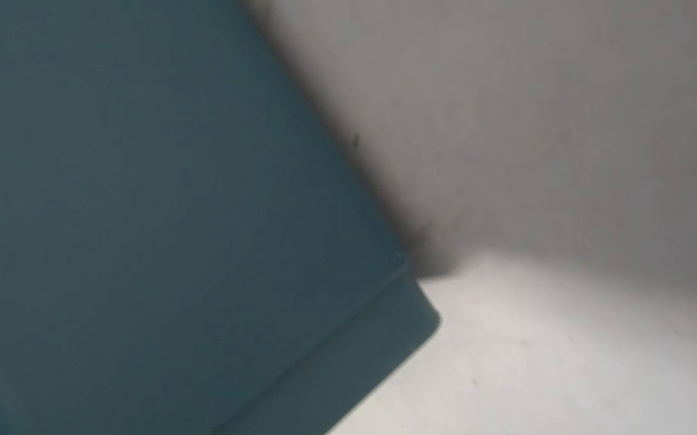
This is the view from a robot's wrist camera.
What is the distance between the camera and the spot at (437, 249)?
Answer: About 8.9cm.
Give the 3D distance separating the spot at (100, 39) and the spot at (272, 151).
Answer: About 3.6cm.
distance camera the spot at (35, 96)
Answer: About 6.4cm.
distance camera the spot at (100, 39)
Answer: About 7.1cm.
